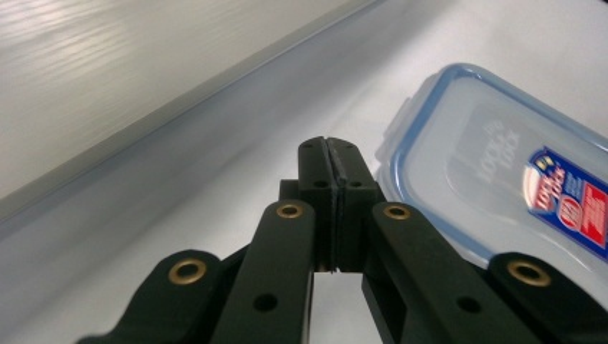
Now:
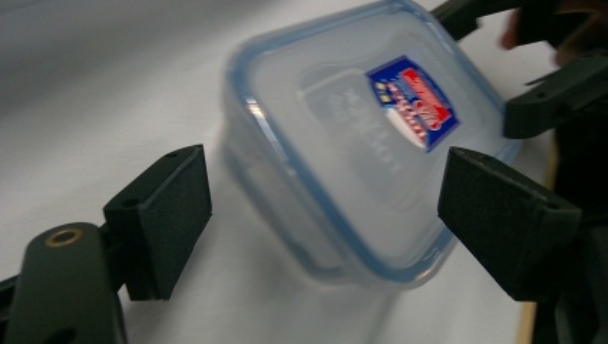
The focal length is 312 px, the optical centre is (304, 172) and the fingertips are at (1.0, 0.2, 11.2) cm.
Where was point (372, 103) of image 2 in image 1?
[523, 154]
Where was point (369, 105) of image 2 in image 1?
[518, 153]
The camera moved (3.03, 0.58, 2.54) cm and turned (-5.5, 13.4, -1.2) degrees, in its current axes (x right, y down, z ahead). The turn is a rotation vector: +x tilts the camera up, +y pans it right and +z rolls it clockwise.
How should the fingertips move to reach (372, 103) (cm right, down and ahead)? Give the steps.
Same point in image 1: (523, 154)
Lens distortion: small
Corrected for the turn = (523, 154) rotated by (5.5, -13.4, 1.2) degrees = (430, 131)
Shift in x = 430 - 372 = 58 px
Pixels from centre = 430 - 304 = 126 px
Depth = (focal length · move right - pixels from centre · move ahead) / shift = (312 · 3.03 - 126 · 2.54) / 58 = (945.36 - 320.04) / 58 = 625.32 / 58 = 10.8 cm
Right of the camera = (x - centre x) · depth / focal length = (372 - 304) · 10.8 / 312 = 2.4 cm
Down from the camera = (y - centre y) · depth / focal length = (103 - 172) · 10.8 / 312 = -2.4 cm
Offset = (right, down, depth) - fingertips = (2.4, -2.4, 10.8) - (1.0, 0.2, 11.2) = (1.4, -2.6, -0.4) cm
Would closing now pinch that exact spot? no
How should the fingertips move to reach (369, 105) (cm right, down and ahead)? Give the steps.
Same point in image 1: (518, 153)
Lens distortion: small
Corrected for the turn = (518, 153) rotated by (5.5, -13.4, 1.2) degrees = (426, 130)
Shift in x = 426 - 369 = 57 px
Pixels from centre = 426 - 304 = 122 px
Depth = (focal length · move right - pixels from centre · move ahead) / shift = (312 · 3.03 - 122 · 2.54) / 57 = (945.36 - 309.88) / 57 = 635.48 / 57 = 11.1 cm
Right of the camera = (x - centre x) · depth / focal length = (369 - 304) · 11.1 / 312 = 2.3 cm
Down from the camera = (y - centre y) · depth / focal length = (105 - 172) · 11.1 / 312 = -2.4 cm
Offset = (right, down, depth) - fingertips = (2.3, -2.4, 11.1) - (1.0, 0.2, 11.2) = (1.3, -2.6, -0.1) cm
Would closing now pinch that exact spot? no
